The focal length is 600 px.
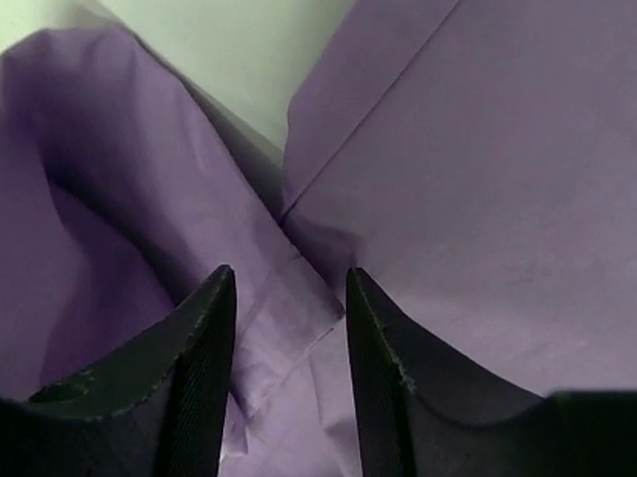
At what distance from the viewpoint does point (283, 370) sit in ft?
0.655

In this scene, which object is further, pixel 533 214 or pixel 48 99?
pixel 48 99

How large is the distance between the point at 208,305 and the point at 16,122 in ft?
0.245

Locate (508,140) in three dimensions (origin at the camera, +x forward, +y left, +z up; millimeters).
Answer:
(120, -38, 20)

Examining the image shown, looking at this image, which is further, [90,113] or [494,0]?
[90,113]

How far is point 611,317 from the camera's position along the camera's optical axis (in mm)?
136

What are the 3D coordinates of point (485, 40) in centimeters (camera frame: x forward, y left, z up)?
(11.0, -3.1, 3.6)

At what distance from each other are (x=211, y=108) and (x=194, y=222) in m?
0.033

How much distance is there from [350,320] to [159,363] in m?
0.056

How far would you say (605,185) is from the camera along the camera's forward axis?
0.117 metres

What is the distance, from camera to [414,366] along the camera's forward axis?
85 millimetres

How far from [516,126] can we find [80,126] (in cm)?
11.2

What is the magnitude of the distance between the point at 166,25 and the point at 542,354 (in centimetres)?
12.4

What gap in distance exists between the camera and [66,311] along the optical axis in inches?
6.19

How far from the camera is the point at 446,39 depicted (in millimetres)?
112

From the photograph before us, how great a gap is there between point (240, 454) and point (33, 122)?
0.167m

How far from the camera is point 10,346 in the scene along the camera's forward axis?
0.446 feet

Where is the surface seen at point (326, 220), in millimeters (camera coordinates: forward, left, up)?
(156, -2, 5)

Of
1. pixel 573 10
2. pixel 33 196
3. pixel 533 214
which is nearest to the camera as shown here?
pixel 573 10

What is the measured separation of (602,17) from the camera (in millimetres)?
99

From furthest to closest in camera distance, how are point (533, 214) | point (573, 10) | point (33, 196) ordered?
point (33, 196) → point (533, 214) → point (573, 10)

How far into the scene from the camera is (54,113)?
0.508 ft

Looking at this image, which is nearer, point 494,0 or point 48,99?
point 494,0
